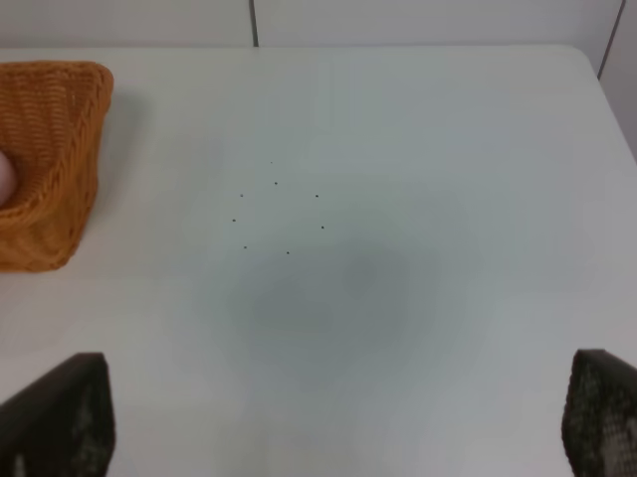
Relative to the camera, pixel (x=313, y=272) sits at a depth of 47.4 cm.
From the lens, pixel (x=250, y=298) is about 45.7 cm away.
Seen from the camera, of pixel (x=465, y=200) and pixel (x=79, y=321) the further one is pixel (x=465, y=200).
